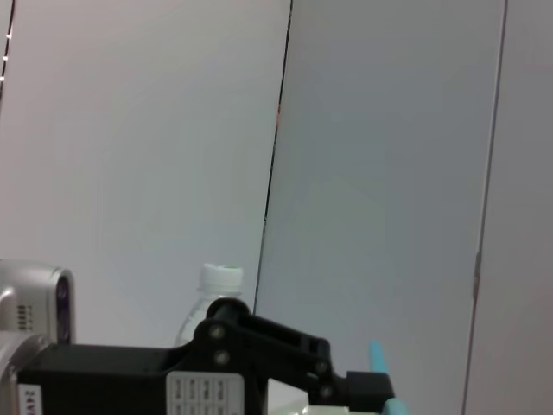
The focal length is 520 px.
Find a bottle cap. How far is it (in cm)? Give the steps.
Location: (218, 278)
Endpoints: (201, 276), (241, 281)
Size in the image = √((241 − 201)² + (281 − 276)²) = 40 px
Physical size ≈ 2.9 cm
Depth = focal length × physical size / size in the image = 520 × 2.9 / 40 = 37.7 cm
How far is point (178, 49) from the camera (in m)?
0.766
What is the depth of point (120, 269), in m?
0.738
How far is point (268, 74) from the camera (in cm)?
85.2
